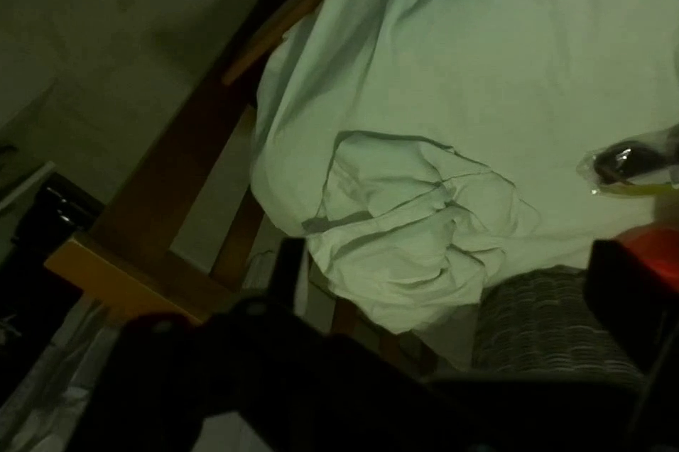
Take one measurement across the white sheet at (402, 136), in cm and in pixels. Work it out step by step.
True size ≈ 40.5 cm
Endpoints: (255, 136), (627, 136)
Size in the image = 627 - 255 = 372 px
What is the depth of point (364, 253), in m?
0.577
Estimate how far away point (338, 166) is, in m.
0.569
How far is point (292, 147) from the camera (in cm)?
58.9
